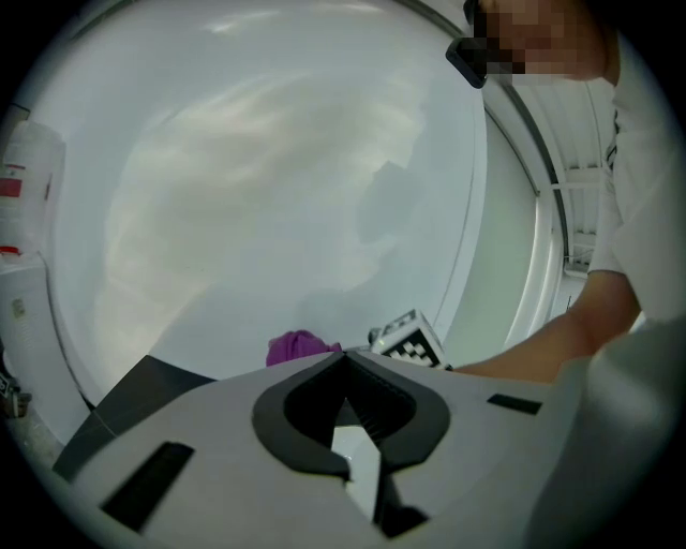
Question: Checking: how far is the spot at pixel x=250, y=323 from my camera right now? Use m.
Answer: 0.316

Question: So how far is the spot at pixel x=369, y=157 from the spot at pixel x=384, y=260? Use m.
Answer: 0.245

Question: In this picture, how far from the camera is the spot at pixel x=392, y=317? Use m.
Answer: 0.416

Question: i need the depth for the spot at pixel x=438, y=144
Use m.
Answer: 0.366

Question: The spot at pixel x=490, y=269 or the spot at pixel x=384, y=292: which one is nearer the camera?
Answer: spot at pixel x=384, y=292

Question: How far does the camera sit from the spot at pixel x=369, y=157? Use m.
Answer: 0.321

